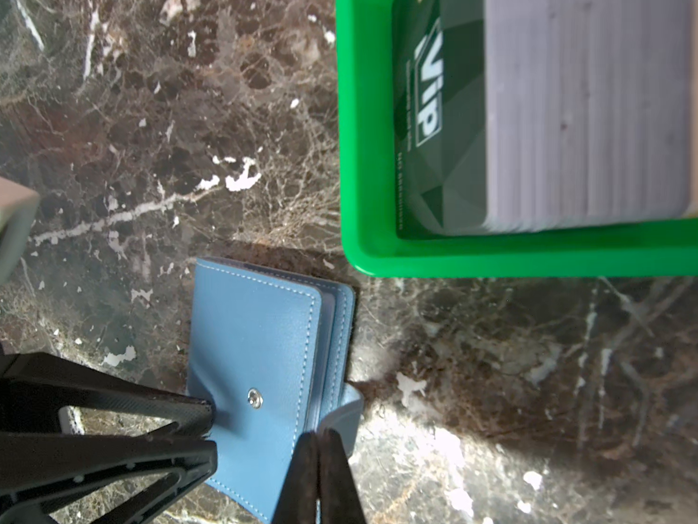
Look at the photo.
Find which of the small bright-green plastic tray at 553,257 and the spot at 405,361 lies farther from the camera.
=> the spot at 405,361
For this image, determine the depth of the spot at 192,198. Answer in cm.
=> 16 cm
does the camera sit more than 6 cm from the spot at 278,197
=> yes
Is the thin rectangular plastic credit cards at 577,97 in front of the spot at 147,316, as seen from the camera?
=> yes
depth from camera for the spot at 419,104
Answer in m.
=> 0.11 m
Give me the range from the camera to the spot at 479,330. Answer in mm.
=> 124 mm
